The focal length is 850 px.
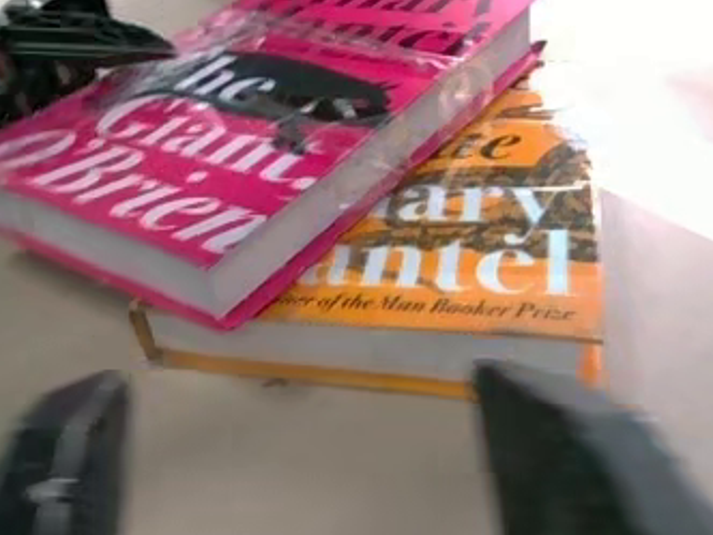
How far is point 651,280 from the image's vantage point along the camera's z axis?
286 mm

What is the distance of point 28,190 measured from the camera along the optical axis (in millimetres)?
274

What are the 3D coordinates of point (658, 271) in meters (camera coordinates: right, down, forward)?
(0.095, 0.002, 0.288)

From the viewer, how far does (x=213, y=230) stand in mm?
244

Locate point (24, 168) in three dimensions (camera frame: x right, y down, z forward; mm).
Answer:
(-116, -35, 286)

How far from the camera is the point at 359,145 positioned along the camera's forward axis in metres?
0.28

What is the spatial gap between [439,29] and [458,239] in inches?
4.18

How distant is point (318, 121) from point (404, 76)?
0.04 meters

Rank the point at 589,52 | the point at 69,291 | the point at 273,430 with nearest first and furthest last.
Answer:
the point at 273,430 < the point at 69,291 < the point at 589,52

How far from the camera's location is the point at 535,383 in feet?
0.31

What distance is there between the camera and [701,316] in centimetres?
27.1

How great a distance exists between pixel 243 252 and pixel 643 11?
290 mm

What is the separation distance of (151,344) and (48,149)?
3.39 inches

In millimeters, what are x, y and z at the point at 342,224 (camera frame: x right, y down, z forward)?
(-5, -13, 275)

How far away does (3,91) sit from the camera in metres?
0.33

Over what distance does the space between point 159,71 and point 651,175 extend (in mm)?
192

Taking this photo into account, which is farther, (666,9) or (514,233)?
(666,9)

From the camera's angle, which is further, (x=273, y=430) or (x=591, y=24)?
(x=591, y=24)

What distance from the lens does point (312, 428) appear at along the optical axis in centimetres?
24.8

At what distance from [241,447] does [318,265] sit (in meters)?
0.06

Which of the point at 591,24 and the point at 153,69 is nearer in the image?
the point at 153,69

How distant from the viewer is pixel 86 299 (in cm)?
30.6

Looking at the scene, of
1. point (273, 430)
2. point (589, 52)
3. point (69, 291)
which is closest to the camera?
point (273, 430)
